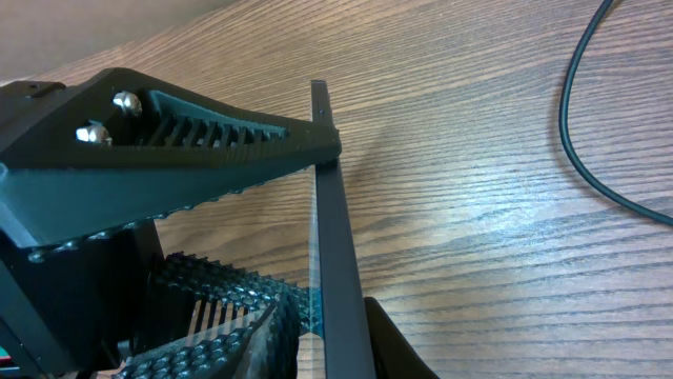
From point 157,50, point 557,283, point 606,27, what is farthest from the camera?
point 157,50

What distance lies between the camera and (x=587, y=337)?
195mm

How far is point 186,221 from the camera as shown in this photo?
0.332 meters

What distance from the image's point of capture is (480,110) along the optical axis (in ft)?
0.817

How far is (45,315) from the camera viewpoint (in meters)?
0.087

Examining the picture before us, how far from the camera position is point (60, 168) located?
0.219 feet

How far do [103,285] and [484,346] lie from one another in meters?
0.209

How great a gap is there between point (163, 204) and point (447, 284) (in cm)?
19.9

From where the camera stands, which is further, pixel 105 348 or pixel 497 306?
pixel 497 306

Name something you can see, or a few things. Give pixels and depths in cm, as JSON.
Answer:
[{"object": "charger", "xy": [565, 105], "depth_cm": 21.3}]

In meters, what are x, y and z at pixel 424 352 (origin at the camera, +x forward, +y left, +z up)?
(0.225, -0.060, -0.109)

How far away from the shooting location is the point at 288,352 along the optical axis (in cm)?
7.1

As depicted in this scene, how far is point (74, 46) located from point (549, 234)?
60.0cm

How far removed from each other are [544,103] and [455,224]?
10.3 cm

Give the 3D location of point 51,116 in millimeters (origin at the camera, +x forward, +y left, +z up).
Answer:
(75, 63, 16)

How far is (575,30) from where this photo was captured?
0.237 meters

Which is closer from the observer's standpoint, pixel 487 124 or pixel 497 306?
pixel 497 306

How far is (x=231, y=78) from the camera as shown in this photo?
35.5 cm
